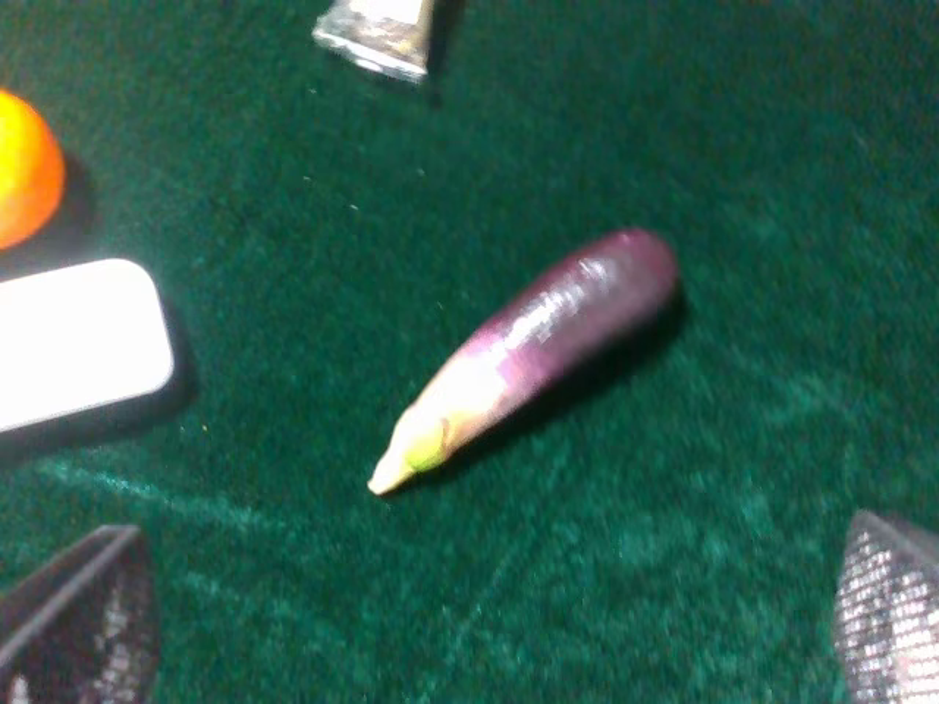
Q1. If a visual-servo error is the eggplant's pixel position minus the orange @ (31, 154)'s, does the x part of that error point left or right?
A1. right

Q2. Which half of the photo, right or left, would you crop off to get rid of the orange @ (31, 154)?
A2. left

